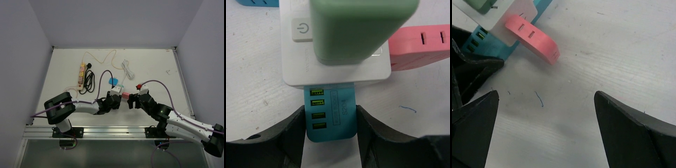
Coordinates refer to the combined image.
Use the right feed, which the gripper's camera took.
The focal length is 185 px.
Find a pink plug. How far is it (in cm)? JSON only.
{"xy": [535, 40], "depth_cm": 17.0}
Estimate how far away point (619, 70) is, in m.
0.238
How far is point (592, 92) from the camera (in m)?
0.240
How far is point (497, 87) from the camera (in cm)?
26.5
